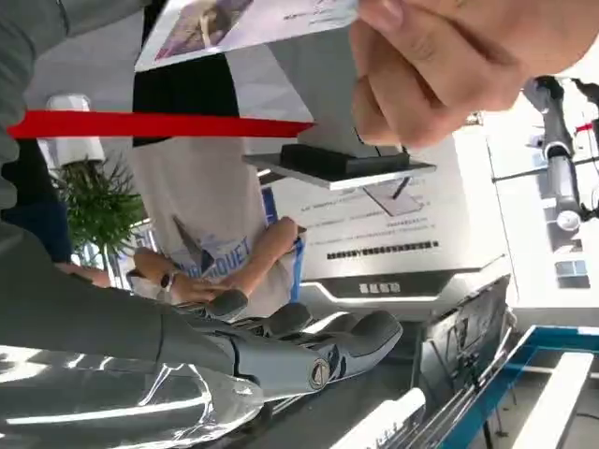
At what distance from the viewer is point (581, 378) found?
308.8 centimetres

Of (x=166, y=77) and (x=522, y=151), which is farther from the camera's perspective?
(x=522, y=151)

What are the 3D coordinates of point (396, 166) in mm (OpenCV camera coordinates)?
(252, -153, 1070)

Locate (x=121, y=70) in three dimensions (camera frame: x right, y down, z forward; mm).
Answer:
(-1109, -958, 2468)

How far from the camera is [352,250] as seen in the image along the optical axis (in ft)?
21.316

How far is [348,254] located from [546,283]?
271.5 centimetres

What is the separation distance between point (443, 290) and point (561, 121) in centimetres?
428.9

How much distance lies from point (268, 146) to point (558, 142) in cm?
131.7

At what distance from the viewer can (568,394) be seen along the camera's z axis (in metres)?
2.870

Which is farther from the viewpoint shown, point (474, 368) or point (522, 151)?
point (522, 151)

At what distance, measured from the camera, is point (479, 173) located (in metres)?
5.668

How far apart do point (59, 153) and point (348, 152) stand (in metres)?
2.376

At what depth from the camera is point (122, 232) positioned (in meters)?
2.649

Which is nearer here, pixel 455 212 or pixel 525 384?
pixel 525 384

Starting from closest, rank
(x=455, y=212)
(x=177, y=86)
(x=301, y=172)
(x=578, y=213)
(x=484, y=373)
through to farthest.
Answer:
1. (x=301, y=172)
2. (x=177, y=86)
3. (x=578, y=213)
4. (x=484, y=373)
5. (x=455, y=212)

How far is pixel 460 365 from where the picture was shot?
3.135m

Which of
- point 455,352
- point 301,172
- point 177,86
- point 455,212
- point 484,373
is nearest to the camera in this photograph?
point 301,172

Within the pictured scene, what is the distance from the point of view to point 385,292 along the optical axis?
245.03 inches

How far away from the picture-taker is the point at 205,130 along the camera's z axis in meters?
0.913

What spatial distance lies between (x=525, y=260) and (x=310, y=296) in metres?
3.329

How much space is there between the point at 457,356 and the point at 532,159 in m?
3.720

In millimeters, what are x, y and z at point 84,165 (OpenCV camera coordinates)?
(-1437, -398, 2645)

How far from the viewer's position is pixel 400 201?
86.78 inches
